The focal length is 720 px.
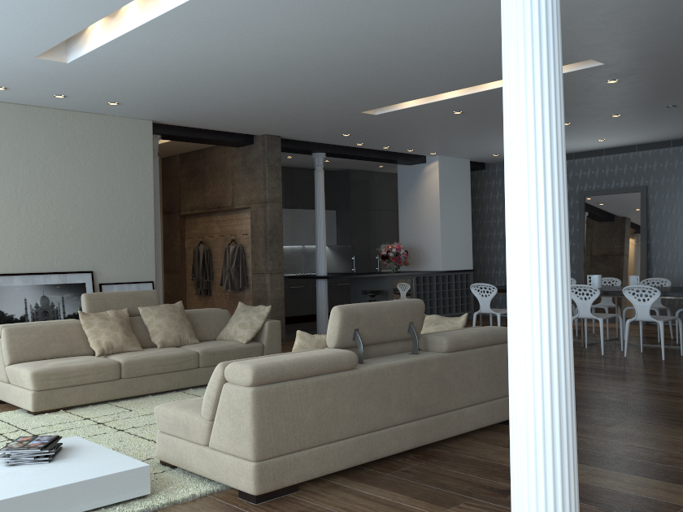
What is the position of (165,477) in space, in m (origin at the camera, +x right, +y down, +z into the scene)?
(-0.99, 1.24, 4.06)

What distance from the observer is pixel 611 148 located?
12.4m

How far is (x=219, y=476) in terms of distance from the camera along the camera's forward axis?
383cm

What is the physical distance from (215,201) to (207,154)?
0.79 m

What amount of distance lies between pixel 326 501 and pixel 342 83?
4.71 metres

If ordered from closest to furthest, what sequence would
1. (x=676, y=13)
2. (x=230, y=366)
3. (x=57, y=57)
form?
(x=230, y=366) → (x=676, y=13) → (x=57, y=57)

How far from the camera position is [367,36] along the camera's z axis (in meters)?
5.75

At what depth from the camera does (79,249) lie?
8292mm

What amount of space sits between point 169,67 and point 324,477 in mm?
4130

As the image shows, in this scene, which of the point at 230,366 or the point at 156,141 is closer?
the point at 230,366

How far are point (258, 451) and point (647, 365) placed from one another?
550cm

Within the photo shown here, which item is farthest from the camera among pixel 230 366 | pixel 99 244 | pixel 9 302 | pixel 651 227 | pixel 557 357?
pixel 651 227

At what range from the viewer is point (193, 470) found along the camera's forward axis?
4.02 m

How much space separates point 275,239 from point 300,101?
8.83ft

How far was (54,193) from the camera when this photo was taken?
26.6 ft

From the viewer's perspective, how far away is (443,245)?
12917mm

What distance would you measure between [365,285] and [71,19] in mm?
7880

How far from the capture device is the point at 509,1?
1997 millimetres

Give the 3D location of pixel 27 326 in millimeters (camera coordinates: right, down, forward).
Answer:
(-2790, 624, 6385)

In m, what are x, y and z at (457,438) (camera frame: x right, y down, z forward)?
(0.77, 1.22, 4.86)

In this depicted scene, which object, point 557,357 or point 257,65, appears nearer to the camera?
point 557,357

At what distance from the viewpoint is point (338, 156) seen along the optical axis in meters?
11.9
